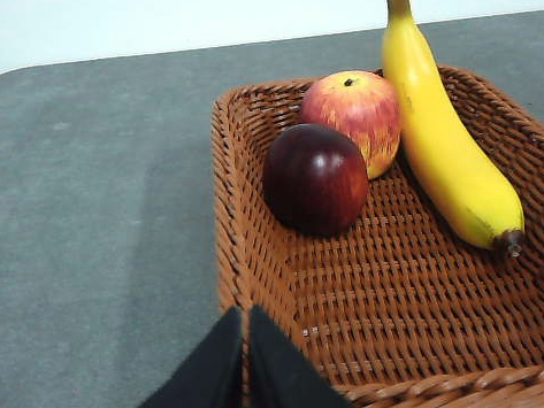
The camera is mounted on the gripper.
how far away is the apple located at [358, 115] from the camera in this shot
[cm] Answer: 33.4cm
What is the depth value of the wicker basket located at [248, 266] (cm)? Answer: 23.4cm
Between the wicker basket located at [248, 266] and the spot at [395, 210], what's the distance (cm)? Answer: 14.5cm
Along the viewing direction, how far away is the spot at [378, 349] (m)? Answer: 0.256m
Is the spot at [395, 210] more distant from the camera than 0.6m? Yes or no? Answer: No
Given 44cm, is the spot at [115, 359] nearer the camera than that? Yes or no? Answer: Yes
